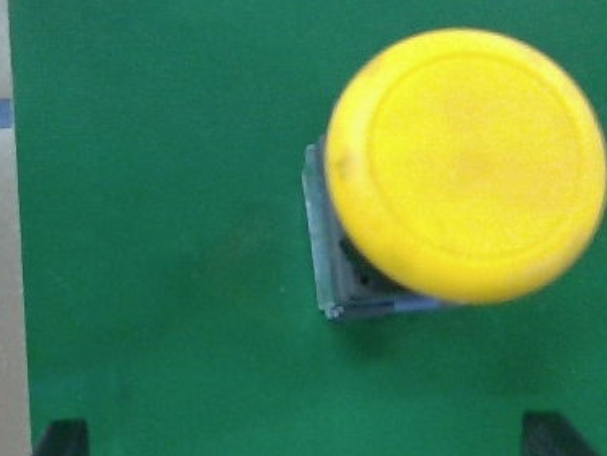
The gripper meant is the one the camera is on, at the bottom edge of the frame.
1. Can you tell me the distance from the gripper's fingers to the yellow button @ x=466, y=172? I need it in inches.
About 2.8 inches.
